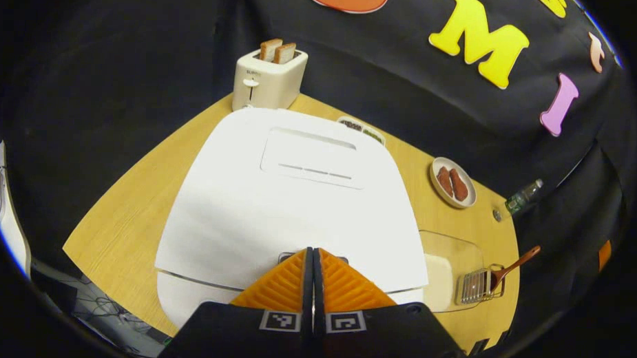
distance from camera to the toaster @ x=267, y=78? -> 0.388 m.
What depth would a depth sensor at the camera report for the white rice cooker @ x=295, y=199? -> 0.212 m.
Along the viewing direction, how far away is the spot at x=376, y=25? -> 0.487 m.
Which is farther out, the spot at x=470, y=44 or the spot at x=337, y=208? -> The spot at x=470, y=44.
